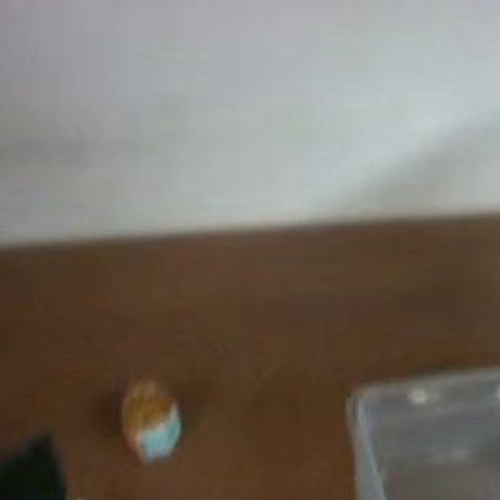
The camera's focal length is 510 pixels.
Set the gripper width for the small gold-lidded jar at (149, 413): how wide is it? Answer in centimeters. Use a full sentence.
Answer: The width across the small gold-lidded jar at (149, 413) works out to 4.3 centimeters.
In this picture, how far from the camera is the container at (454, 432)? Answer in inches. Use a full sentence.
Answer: The container at (454, 432) sits 15.9 inches from the camera.
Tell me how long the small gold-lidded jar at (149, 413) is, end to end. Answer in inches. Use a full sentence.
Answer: At its longest, the small gold-lidded jar at (149, 413) measures roughly 2.6 inches.
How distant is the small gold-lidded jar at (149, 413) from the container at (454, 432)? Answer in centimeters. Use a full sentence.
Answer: Measured in 3D, the distance from the container at (454, 432) to the small gold-lidded jar at (149, 413) is 24.3 centimeters.
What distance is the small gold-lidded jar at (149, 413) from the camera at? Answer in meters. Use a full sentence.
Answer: The small gold-lidded jar at (149, 413) sits 0.398 meters from the camera.
